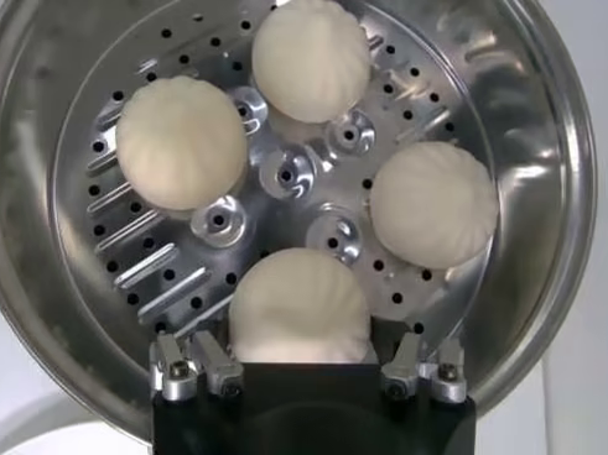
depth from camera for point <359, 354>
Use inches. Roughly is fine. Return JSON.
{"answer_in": 9}
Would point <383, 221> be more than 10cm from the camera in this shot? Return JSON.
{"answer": true}
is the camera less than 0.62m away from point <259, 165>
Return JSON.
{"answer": true}
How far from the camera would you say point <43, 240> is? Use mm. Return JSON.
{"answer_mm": 214}
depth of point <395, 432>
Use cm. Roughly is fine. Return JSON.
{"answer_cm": 13}
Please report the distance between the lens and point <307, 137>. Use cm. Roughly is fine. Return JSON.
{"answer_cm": 27}
